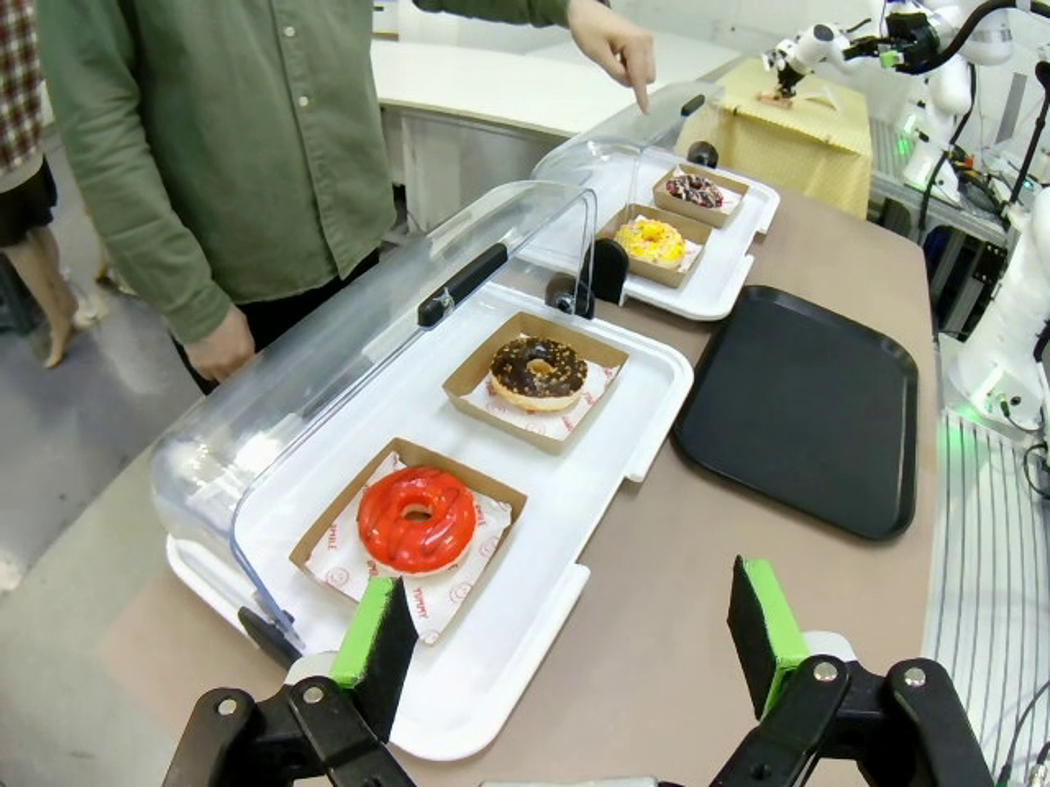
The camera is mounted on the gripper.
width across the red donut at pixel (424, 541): 8.9 cm
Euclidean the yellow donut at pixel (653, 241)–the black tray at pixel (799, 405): 30.0 cm
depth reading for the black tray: 59.9 cm
